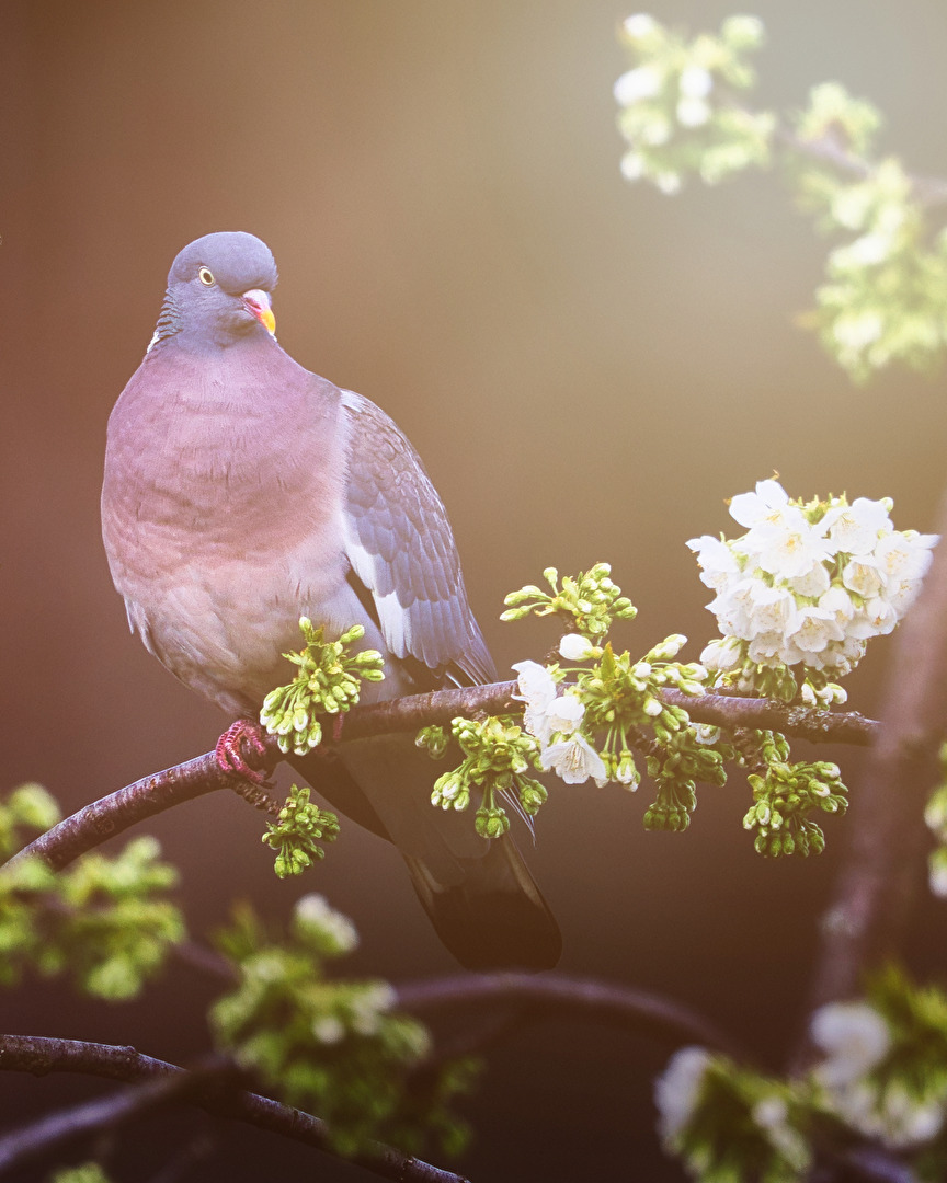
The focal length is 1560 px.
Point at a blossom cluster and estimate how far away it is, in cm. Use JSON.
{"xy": [807, 585], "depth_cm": 62.2}
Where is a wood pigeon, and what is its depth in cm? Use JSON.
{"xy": [292, 547], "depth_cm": 77.2}
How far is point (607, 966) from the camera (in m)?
0.853
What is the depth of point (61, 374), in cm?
92.9
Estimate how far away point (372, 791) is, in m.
0.847
